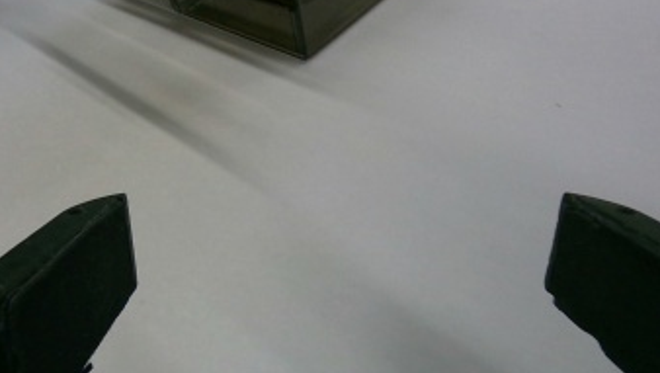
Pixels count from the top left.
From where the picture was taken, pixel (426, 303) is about 15.5cm away.
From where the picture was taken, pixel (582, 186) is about 18.0cm away.
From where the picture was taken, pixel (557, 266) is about 9.1cm away.
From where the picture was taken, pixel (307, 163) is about 20.4cm away.
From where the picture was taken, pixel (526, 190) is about 18.2cm away.
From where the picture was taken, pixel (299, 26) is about 23.7cm away.
